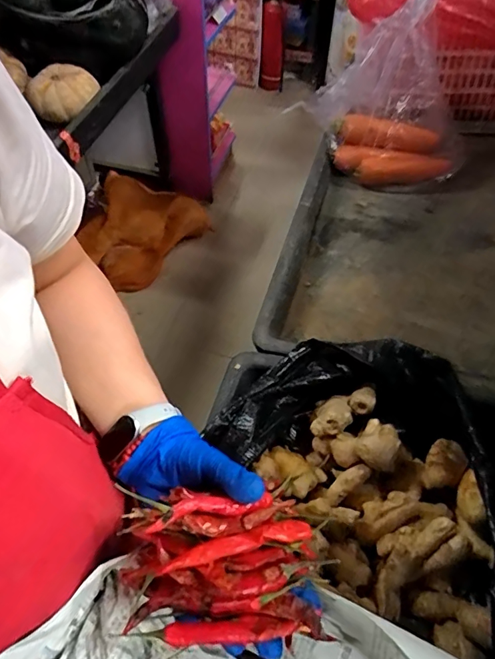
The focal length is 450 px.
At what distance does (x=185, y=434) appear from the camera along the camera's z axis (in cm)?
35.4

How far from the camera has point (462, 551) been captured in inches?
18.76

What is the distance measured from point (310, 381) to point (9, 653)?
0.394 metres

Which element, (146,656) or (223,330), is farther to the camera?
(223,330)

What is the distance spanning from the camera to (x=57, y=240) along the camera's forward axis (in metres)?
0.290

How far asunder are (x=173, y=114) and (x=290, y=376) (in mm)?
1385

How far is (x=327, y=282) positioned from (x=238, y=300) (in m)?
0.838

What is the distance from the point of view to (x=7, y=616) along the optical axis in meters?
0.253

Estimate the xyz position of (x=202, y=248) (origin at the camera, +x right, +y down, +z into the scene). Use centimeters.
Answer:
(-17.8, -32.1, 178.6)

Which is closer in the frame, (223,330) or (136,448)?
(136,448)

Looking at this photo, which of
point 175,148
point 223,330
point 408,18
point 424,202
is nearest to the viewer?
point 408,18

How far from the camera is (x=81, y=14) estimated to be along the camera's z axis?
1031 mm

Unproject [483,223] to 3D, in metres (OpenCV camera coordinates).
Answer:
(0.491, -0.221, 0.923)

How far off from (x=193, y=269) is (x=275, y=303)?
42.08 inches

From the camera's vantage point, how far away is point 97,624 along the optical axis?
314mm

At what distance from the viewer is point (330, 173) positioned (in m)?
0.937

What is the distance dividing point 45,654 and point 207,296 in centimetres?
141.9

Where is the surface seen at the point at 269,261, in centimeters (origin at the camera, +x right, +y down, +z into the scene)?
(8.3, -25.8, 170.2)

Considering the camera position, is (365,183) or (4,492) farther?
(365,183)

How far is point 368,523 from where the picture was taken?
0.527m

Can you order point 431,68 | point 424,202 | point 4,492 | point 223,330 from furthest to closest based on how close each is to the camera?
point 223,330, point 424,202, point 431,68, point 4,492

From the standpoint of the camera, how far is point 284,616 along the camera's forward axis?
27.4cm

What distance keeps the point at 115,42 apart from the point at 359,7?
559mm
